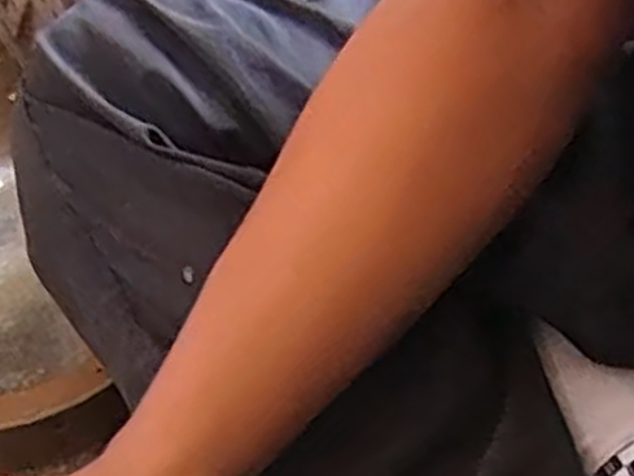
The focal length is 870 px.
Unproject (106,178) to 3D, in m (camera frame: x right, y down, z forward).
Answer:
(-0.096, -0.027, 0.394)

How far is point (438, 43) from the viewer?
0.33 meters

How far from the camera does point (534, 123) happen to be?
1.086 feet

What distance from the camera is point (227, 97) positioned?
1.292 ft

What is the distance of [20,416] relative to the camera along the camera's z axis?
44.5 centimetres

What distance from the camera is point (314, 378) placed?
32.0cm

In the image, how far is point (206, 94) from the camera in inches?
15.45

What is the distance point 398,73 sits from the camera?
1.070 feet

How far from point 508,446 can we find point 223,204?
0.504 ft

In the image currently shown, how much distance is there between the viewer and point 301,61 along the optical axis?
405mm

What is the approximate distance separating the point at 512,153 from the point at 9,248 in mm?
399

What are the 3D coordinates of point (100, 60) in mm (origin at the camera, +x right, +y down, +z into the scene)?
(-101, -82, 405)

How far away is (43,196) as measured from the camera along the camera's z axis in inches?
16.73

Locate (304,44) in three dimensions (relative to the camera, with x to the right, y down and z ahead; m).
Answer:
(-0.008, -0.086, 0.412)
